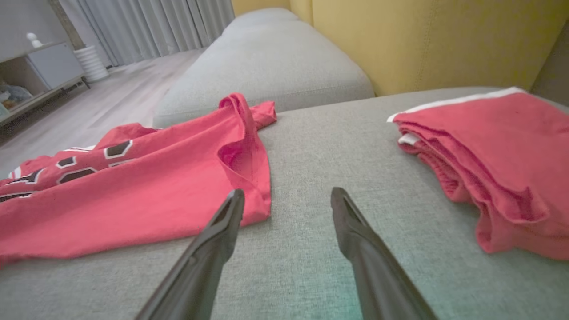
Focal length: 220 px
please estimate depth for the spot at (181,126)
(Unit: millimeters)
Close to 245 millimeters.

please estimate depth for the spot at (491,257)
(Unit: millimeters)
Close to 127 millimeters.

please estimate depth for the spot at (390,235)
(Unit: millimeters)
Close to 145 millimeters.

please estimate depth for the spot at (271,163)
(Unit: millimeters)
Close to 218 millimeters.

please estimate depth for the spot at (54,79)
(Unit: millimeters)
Close to 1914 millimeters.

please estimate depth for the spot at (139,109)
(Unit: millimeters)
Close to 1544 millimeters.

